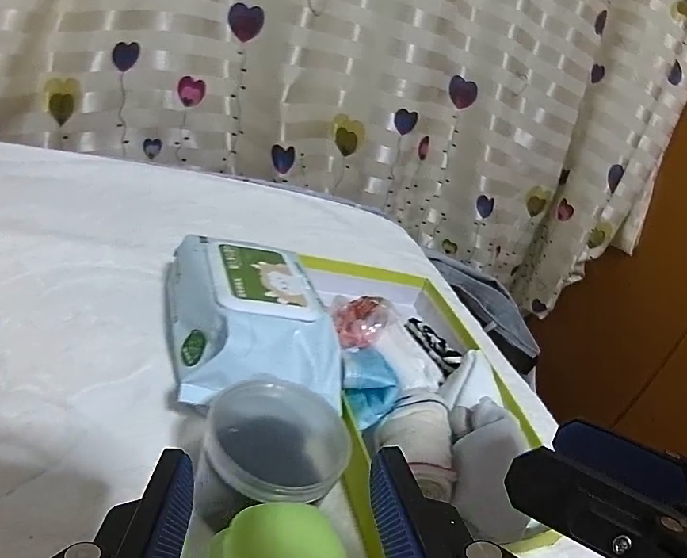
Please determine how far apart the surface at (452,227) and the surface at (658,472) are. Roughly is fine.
Best guess: 92 cm.
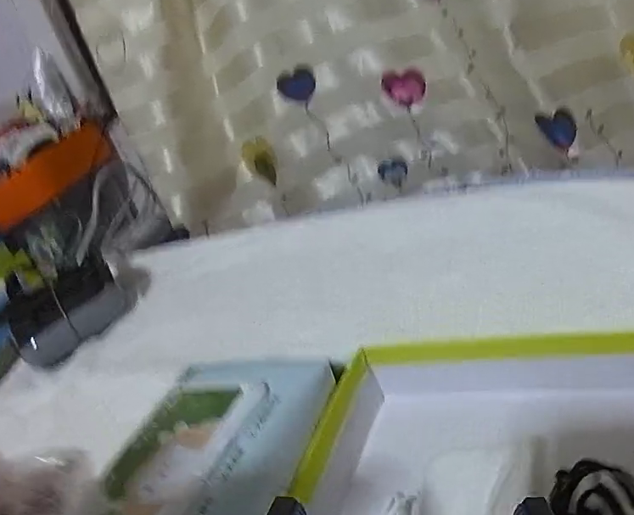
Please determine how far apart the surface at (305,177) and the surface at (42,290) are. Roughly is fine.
Best guess: 34 cm.
